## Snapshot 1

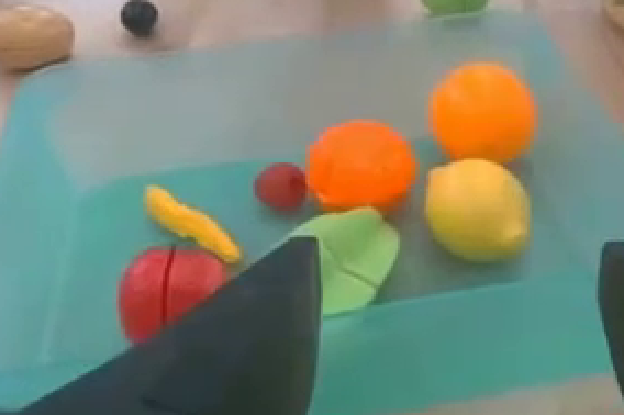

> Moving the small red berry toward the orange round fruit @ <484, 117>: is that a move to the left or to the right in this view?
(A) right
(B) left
(A)
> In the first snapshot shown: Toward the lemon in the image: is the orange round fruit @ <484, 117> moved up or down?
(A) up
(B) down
(B)
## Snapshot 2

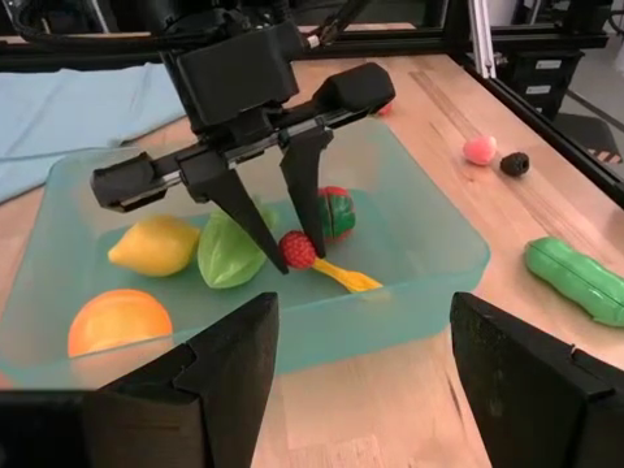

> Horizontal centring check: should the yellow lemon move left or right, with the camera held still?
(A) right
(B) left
(A)
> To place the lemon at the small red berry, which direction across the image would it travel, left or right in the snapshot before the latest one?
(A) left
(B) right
(A)
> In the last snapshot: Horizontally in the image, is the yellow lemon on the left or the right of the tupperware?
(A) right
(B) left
(B)
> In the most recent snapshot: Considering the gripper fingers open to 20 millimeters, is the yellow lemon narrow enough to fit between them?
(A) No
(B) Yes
(A)
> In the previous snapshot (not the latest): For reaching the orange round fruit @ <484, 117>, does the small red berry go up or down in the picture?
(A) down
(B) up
(B)
